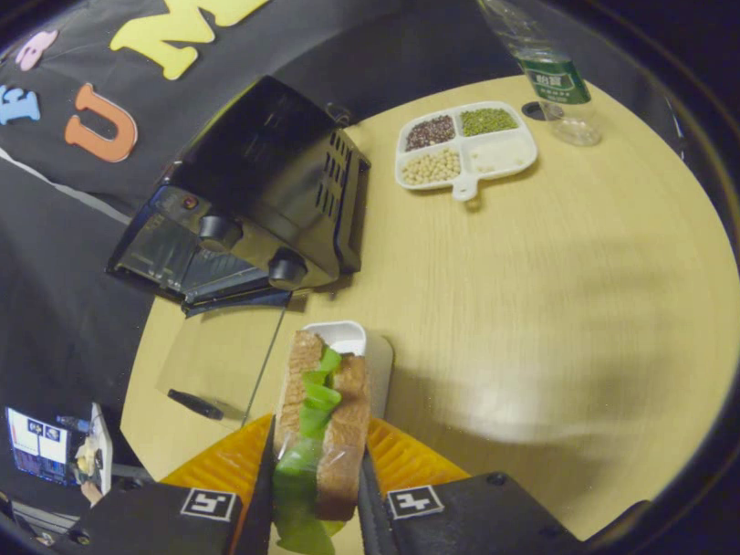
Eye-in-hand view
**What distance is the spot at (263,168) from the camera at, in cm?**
around 20 cm

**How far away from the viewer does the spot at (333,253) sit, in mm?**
around 253 mm

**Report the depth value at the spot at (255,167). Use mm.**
around 193 mm

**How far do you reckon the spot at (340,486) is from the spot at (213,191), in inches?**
around 8 in

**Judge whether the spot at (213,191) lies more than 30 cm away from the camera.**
no

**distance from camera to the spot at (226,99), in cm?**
around 44 cm

